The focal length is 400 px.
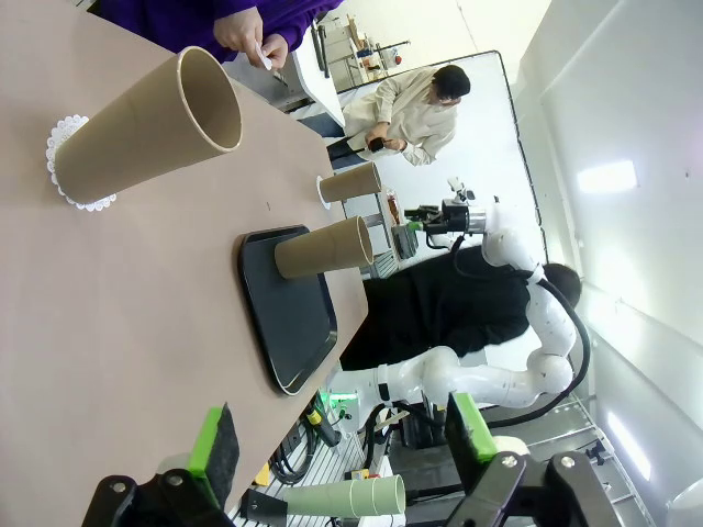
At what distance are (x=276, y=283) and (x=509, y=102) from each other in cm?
337.0

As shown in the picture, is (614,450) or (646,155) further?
(614,450)

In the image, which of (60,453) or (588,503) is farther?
(60,453)

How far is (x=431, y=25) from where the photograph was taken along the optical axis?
3607mm

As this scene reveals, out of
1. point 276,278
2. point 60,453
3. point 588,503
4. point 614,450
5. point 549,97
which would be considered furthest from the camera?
point 549,97

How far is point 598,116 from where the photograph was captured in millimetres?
2638

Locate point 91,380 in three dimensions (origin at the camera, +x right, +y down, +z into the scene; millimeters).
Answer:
(-205, 88, 269)

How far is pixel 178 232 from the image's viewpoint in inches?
17.12

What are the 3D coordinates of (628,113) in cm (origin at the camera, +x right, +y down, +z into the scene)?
(206.5, -115.2, 221.0)

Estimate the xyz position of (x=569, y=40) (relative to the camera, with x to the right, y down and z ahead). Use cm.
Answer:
(200.9, -207.4, 273.0)

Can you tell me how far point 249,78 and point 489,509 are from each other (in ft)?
8.375

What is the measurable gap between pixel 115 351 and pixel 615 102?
333.2 cm

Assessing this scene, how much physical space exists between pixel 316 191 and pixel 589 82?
2983 mm

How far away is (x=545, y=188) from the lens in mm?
3817

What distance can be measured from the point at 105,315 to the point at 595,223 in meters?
3.686

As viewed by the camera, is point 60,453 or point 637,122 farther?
point 637,122

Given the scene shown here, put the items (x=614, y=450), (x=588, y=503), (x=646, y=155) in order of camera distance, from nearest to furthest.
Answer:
(x=588, y=503), (x=646, y=155), (x=614, y=450)

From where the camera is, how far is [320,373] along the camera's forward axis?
2.459 ft

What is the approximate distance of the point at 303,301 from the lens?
2.501ft

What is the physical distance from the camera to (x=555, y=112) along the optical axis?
3.382m

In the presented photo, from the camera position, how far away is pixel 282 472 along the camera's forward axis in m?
0.774

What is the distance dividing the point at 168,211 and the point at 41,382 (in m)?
0.251

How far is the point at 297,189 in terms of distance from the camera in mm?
897
